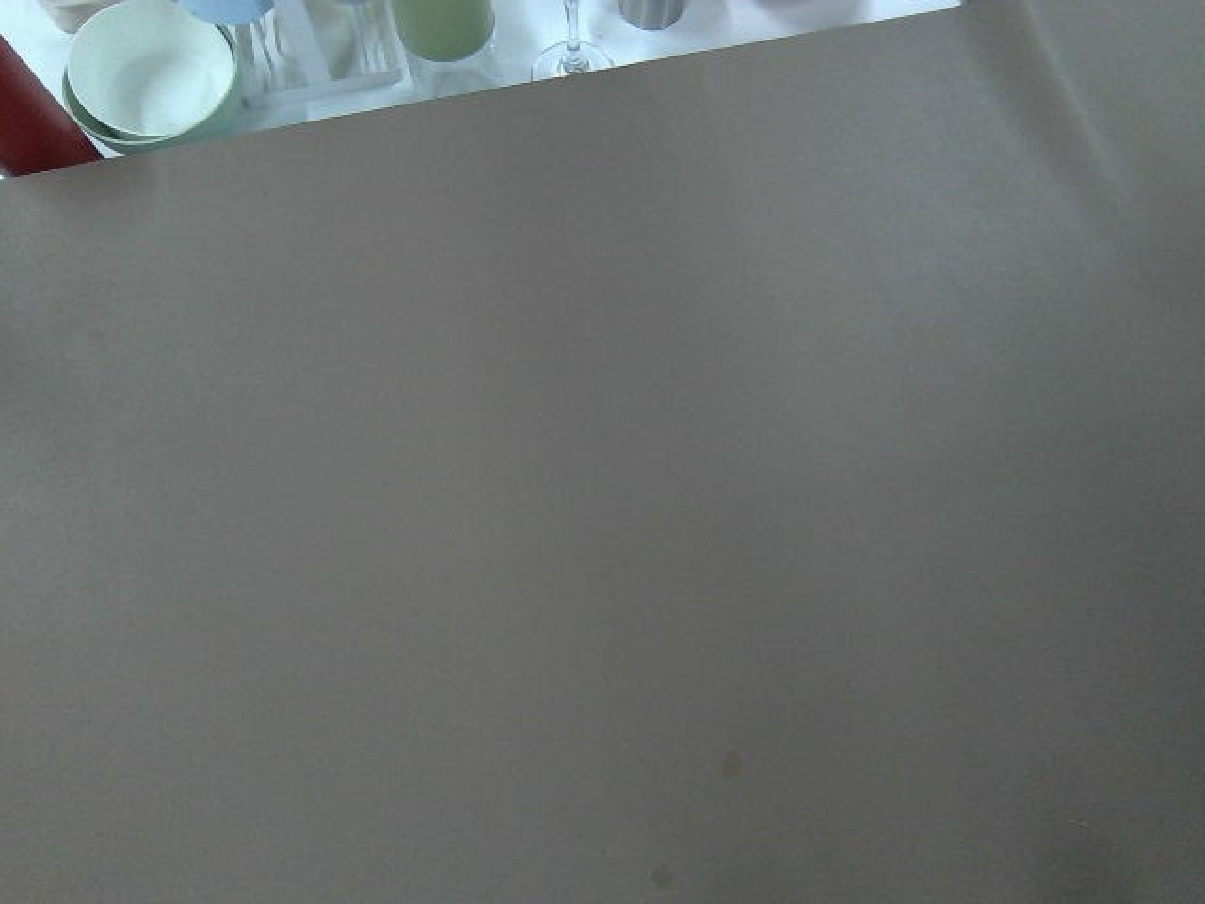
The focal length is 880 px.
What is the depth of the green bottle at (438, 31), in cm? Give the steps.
Physical size ≈ 6.5 cm
Edges: (400, 31), (492, 31)
Size in pixels = 492 - 400 = 92 px
Distance from the camera = focal length × physical size / size in pixels = 880 × 6.5 / 92 = 62.2 cm
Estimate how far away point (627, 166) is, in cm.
58.1
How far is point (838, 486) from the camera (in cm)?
51.4
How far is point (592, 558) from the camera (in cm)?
50.1
